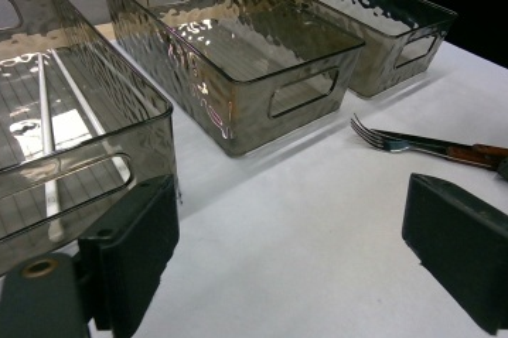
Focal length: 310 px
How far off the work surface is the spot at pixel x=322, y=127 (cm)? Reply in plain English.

Its height is 0.0 centimetres.

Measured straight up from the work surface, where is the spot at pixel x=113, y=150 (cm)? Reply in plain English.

It's 6.4 centimetres up.

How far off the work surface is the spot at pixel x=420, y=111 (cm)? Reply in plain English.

Its height is 0.0 centimetres.

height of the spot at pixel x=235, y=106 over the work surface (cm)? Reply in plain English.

It's 5.6 centimetres up.

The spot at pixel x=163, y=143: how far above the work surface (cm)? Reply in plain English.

Its height is 5.4 centimetres.

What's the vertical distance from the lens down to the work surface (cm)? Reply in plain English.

It's 19.3 centimetres up.

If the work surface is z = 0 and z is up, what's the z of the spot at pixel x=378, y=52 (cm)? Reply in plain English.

It's 5.6 centimetres up.

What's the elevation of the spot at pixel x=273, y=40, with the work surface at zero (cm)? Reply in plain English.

It's 2.3 centimetres up.

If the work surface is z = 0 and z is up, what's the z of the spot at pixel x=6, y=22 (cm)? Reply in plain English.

It's 3.8 centimetres up.

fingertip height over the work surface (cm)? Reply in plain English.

The drop is 10.7 centimetres.

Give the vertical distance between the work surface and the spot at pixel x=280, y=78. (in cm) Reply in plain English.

It's 7.1 centimetres up.

